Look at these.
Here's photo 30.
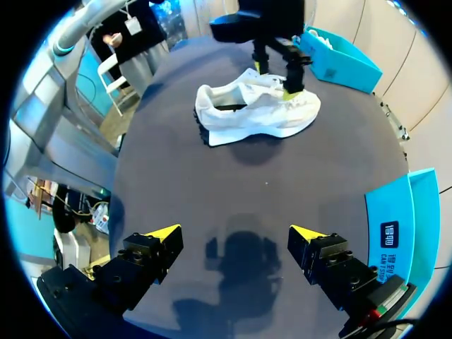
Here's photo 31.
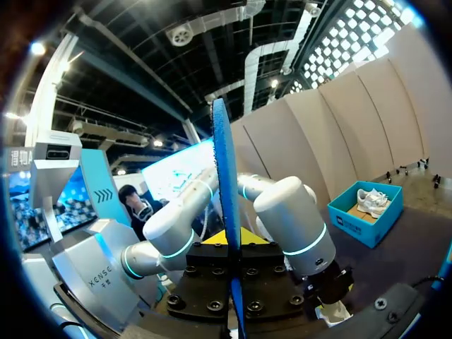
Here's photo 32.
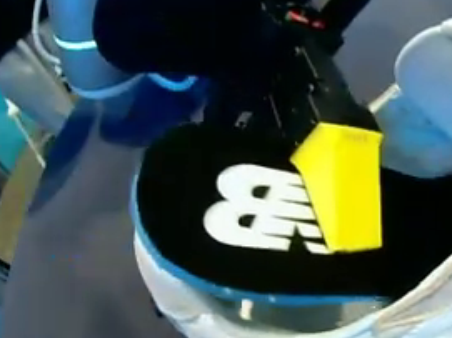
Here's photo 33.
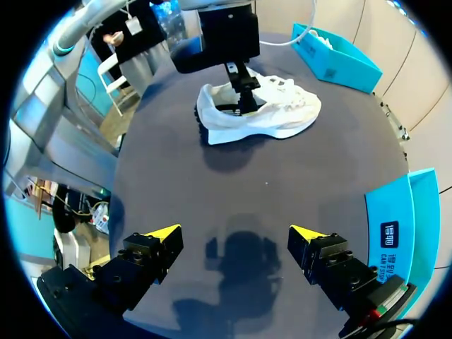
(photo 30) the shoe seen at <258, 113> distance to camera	9.8 in
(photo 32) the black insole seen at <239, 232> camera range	3.8 in
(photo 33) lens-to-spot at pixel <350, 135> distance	12.2 in
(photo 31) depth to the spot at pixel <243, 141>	78.6 in
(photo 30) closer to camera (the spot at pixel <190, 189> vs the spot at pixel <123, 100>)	The spot at pixel <190, 189>
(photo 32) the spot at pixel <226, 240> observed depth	3.7 in
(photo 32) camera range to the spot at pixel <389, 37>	13.7 in
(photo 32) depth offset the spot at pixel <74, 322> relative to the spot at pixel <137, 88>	-7.1 in
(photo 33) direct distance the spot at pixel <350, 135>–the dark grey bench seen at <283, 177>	9.9 in
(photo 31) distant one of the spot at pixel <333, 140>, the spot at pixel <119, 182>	The spot at pixel <119, 182>
